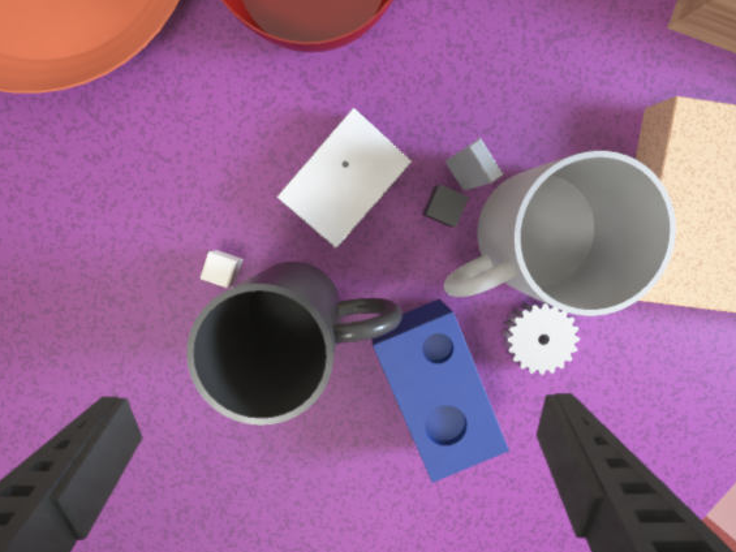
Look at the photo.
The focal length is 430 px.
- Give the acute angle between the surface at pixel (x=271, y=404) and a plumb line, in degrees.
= 0
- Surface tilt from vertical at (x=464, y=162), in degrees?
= 0
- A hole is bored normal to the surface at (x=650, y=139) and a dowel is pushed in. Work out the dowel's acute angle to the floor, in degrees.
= 0
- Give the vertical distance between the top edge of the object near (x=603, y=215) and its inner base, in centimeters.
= 7
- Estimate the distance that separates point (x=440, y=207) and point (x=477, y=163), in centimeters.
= 5
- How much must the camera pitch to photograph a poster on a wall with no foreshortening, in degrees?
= 83
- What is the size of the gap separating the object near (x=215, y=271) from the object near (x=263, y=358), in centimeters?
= 1
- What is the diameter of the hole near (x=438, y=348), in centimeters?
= 2
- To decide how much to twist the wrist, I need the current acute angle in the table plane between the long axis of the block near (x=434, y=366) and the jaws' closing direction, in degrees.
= 68
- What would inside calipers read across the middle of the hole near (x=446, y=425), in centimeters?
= 3
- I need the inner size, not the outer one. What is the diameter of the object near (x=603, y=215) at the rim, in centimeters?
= 8
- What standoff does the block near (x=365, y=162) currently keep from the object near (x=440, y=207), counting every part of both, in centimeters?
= 2
